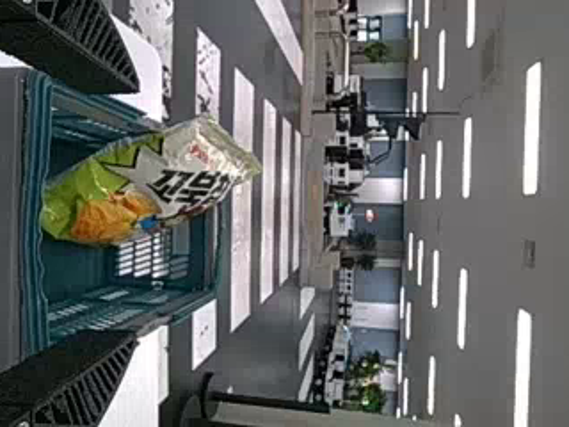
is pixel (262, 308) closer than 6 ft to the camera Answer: nope
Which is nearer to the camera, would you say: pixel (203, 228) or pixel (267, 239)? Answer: pixel (203, 228)
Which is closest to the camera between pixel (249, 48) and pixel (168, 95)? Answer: pixel (168, 95)
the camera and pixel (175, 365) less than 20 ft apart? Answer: yep
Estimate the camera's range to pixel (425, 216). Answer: 32.0 ft
